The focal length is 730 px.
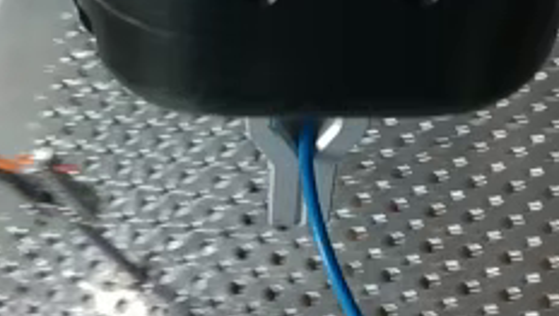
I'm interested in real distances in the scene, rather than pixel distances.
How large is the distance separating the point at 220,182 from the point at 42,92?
0.432ft

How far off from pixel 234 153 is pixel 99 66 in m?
0.108

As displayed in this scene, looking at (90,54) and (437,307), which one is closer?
(437,307)

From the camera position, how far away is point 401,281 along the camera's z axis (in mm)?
391

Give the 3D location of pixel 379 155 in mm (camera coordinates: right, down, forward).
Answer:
(57, -1, 420)

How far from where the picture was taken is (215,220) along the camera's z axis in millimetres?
412

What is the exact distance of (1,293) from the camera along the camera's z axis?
405mm

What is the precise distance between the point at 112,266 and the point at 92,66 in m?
0.133

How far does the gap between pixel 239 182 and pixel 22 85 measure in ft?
0.514

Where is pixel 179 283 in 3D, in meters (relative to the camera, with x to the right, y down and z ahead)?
(-0.055, 0.069, 0.400)

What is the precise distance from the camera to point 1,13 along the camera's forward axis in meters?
0.479

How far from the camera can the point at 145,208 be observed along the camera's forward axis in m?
0.418

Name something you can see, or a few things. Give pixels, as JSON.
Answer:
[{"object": "blue cable", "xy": [350, 312]}]

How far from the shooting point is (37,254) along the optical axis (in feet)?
1.357

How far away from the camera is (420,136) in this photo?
422mm

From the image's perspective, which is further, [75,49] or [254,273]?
[75,49]

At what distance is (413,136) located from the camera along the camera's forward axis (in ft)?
1.388
